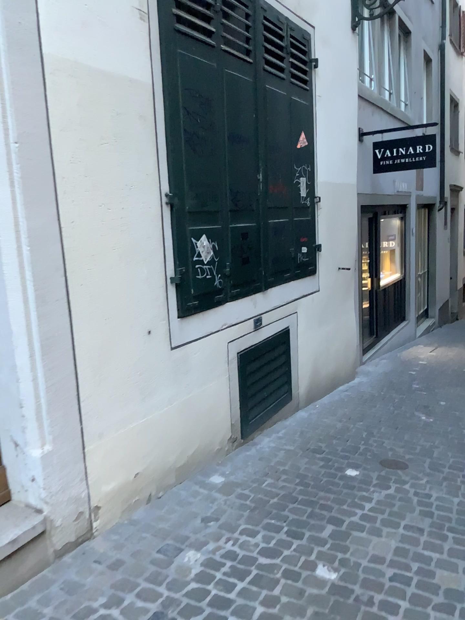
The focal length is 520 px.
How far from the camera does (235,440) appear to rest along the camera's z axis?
3.58m

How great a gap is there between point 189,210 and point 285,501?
1.68m

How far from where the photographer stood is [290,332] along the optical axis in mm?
4230

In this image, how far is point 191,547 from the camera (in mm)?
2330

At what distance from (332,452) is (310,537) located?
1137 mm

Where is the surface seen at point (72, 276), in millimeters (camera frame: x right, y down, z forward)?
(-682, -116, 2229)

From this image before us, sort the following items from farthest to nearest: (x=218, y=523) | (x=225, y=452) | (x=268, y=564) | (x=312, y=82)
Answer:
(x=312, y=82)
(x=225, y=452)
(x=218, y=523)
(x=268, y=564)

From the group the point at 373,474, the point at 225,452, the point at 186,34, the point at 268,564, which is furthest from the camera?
the point at 225,452

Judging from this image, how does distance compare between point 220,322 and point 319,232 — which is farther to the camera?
point 319,232

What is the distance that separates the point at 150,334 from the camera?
2.70 metres

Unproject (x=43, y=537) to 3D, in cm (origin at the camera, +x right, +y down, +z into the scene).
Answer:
(-77, 96, 213)

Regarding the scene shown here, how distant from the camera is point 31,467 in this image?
6.95 feet

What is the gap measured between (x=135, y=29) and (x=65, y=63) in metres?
0.52

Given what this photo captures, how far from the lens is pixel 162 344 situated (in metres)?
2.80

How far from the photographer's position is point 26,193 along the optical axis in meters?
2.02

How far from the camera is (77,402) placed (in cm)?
229

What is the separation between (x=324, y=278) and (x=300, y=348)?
2.56 feet

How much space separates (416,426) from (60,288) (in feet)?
10.2

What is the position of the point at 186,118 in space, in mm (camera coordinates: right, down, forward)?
(-248, -1017, 2861)

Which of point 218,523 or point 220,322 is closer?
point 218,523

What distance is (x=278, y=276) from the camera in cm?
398

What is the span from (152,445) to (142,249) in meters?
1.03

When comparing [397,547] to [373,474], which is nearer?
[397,547]
